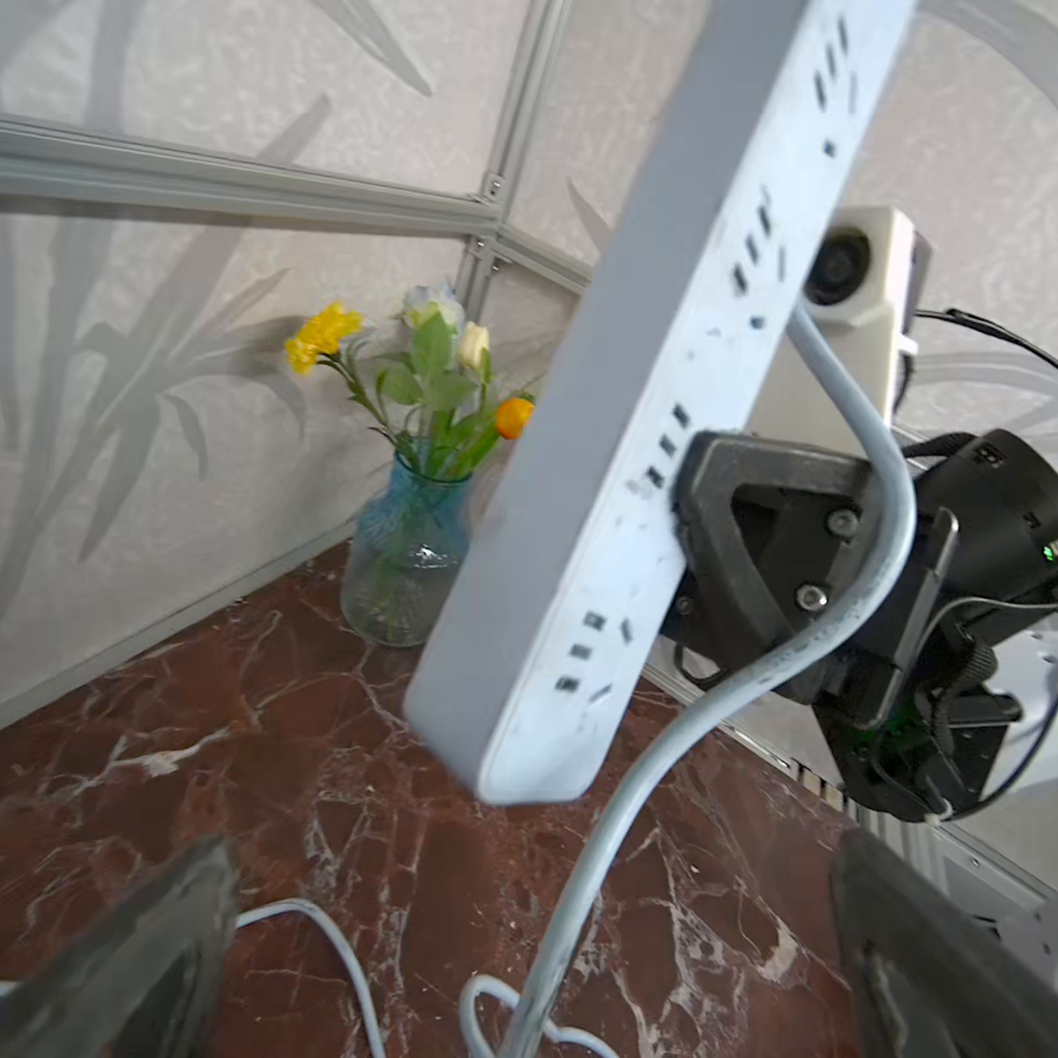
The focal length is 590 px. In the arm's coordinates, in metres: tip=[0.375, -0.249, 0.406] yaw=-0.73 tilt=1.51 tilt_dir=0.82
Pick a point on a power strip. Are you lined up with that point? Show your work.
Power strip: at (574, 567)
Going straight down, the gripper lands: below the picture
Offset right in the picture ≈ -0.002 m
Offset up in the picture ≈ 0.034 m
Picture right, in the arm's axes = (cos(yaw), sin(yaw)) = (cos(-0.73), sin(-0.73)) = (0.745, -0.667)
Picture up, in the arm's axes = (-sin(yaw), cos(yaw)) = (0.667, 0.745)
Move = offset right · picture right + offset up · picture up = -0.002 · (0.745, -0.667) + 0.034 · (0.667, 0.745) = (0.021, 0.027) m
Target = tip + move = (0.375, -0.249) + (0.021, 0.027) = (0.396, -0.222) m
Distance to move = √(0.021² + 0.027²) = 0.034 m
Lined up (within 0.02 m)? 0.034 ≥ 0.02, so no
